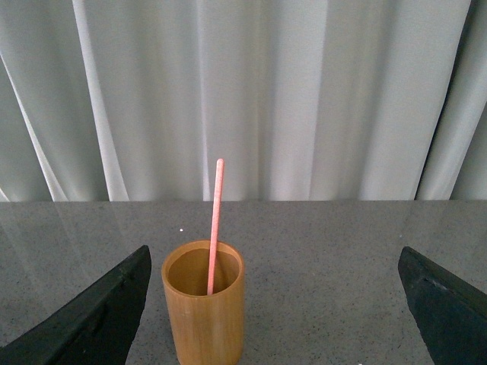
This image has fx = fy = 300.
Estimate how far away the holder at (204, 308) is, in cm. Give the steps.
Real size ≈ 7.7 cm
Edges: (167, 302), (243, 302)
Size in pixels = 243 - 167 = 76 px
Distance = focal length · real size / size in pixels = 300 · 7.7 / 76 = 30.4 cm
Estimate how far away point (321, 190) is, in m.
0.65
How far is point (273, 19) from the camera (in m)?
0.49
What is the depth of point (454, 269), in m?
0.48
